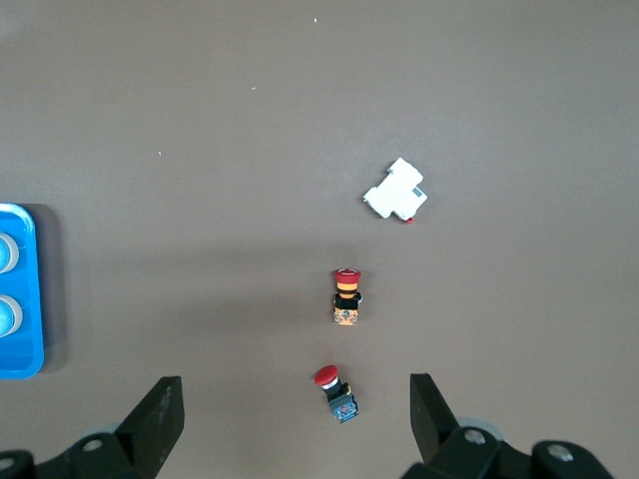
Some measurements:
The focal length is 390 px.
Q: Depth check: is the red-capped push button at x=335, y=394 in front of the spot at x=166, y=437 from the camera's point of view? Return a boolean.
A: false
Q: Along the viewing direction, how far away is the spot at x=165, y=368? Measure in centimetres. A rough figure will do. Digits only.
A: 60
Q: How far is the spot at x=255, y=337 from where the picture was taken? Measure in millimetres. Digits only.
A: 593
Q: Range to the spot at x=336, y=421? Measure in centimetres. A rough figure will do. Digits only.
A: 60
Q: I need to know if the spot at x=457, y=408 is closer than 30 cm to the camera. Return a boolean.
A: false
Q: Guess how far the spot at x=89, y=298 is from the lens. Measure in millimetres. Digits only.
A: 593
